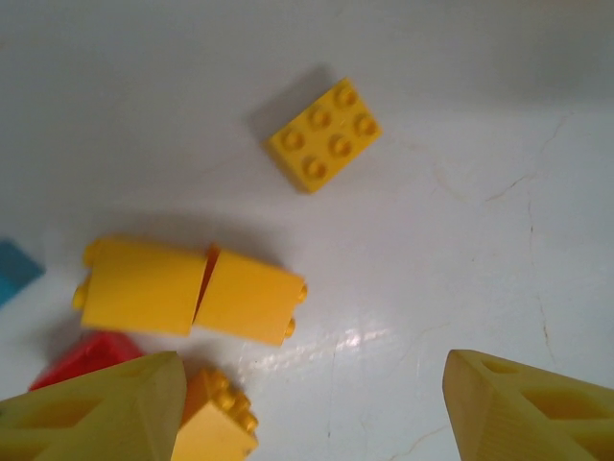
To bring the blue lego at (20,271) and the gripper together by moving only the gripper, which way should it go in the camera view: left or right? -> left
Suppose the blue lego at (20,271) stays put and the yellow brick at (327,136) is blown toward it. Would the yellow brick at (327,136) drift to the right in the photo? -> no
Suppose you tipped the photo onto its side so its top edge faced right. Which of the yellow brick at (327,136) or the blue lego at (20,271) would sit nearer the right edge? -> the yellow brick
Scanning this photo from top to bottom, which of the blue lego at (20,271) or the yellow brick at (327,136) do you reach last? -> the blue lego
